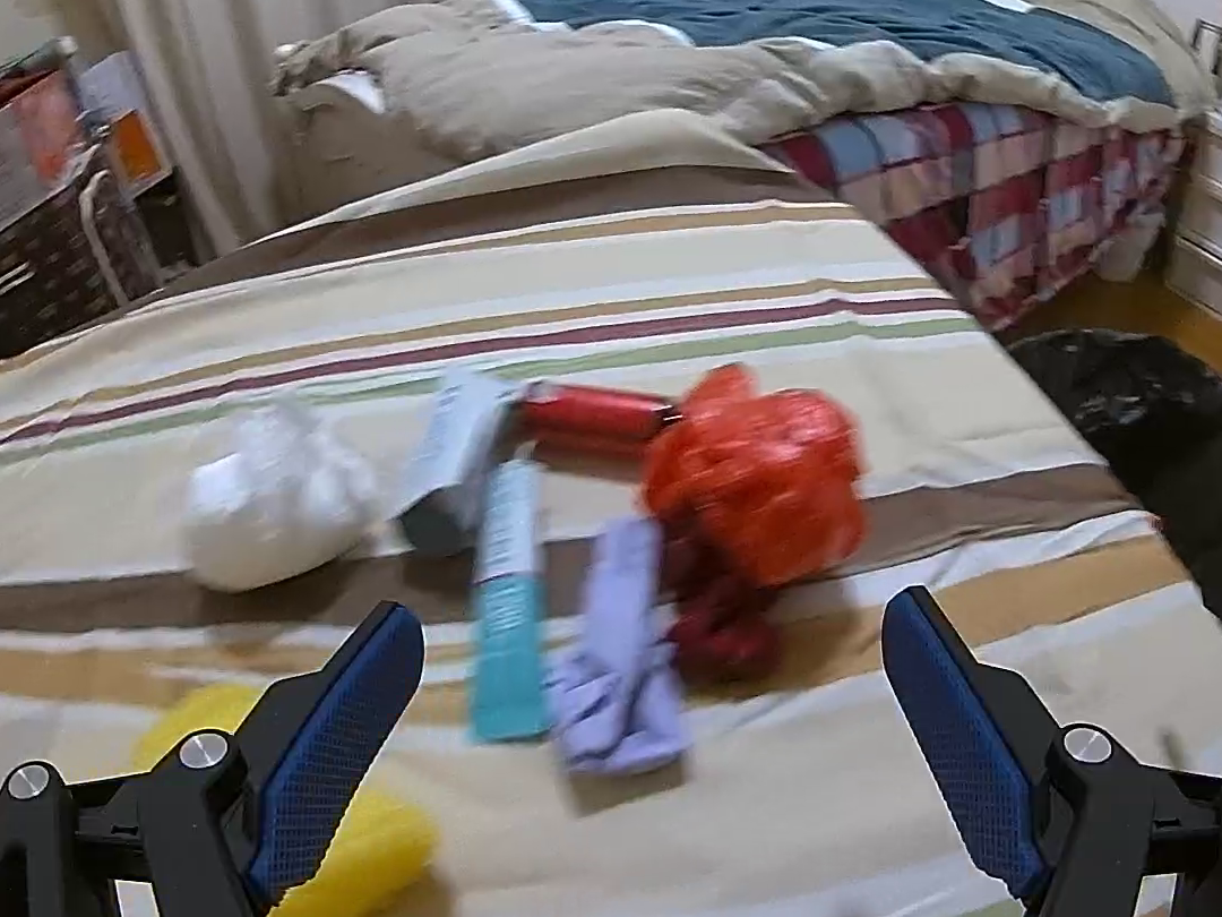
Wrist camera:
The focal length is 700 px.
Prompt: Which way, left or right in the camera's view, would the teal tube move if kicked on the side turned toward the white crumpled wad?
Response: right

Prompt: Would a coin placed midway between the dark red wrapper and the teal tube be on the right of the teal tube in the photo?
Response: yes

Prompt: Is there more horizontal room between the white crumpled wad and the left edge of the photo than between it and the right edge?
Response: no

